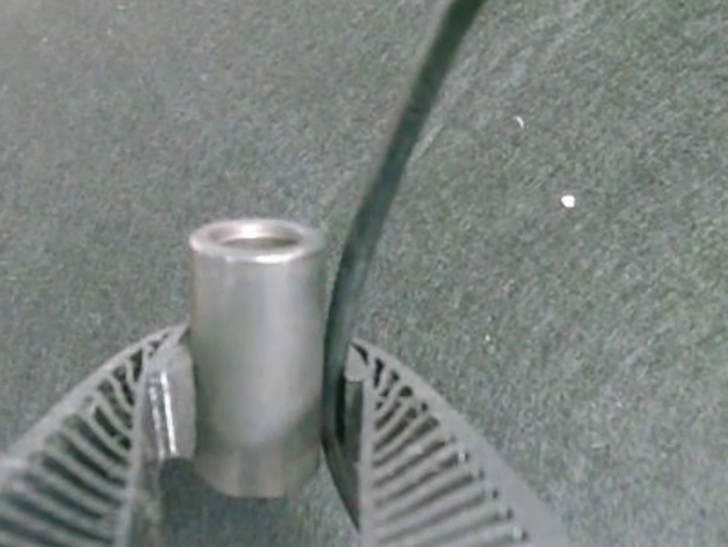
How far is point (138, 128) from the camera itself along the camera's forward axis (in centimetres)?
24.3

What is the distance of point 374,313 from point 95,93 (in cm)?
12.8

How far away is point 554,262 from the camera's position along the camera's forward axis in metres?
0.185

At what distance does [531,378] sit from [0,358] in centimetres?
14.4

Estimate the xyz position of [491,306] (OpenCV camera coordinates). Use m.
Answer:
(0.028, 0.007, 0.185)

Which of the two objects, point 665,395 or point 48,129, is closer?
point 665,395

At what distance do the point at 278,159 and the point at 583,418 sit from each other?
99 mm

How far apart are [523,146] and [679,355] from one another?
0.059 metres

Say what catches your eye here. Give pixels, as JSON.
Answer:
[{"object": "upright sleeve", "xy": [255, 328]}]

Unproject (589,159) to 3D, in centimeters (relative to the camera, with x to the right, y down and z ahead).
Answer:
(5.0, -2.6, 19.0)

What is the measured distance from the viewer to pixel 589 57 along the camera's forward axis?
0.198 meters

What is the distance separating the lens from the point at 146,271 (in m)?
0.219

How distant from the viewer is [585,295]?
0.179 metres

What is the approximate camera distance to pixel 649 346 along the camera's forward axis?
171mm

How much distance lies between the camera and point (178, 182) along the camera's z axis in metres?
0.228

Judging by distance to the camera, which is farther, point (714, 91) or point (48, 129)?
point (48, 129)

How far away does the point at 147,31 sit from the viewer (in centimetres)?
26.0

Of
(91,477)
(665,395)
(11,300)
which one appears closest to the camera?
(91,477)
